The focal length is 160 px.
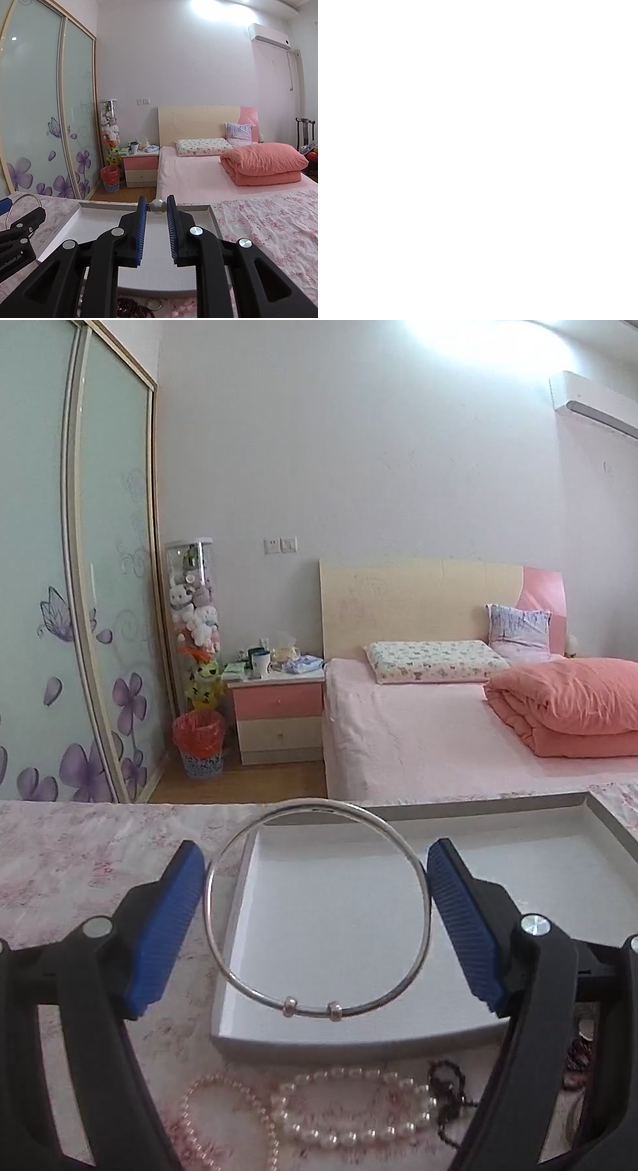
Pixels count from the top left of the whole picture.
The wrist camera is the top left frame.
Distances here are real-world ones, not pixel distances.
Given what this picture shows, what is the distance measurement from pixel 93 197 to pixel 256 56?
10.474 ft

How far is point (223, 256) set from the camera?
0.062 m

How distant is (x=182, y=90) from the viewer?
207.6cm

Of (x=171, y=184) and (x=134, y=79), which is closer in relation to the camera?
(x=171, y=184)

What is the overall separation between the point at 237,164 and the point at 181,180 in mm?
454

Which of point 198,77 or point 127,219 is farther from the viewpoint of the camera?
point 198,77

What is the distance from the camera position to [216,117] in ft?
6.841

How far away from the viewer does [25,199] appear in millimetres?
423

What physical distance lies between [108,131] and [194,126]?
1.166 m

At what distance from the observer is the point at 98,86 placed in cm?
208.4

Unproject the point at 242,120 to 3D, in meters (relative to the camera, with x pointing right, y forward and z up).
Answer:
(1.207, 2.063, 0.555)

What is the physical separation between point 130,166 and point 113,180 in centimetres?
27.7

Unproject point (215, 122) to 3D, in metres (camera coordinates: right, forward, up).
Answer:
(0.777, 2.100, 0.509)

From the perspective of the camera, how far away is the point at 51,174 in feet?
3.986

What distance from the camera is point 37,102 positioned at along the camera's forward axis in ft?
3.271

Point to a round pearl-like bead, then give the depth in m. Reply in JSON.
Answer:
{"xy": [158, 206], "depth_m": 0.124}

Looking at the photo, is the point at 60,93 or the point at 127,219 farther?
the point at 60,93

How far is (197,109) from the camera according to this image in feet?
6.825
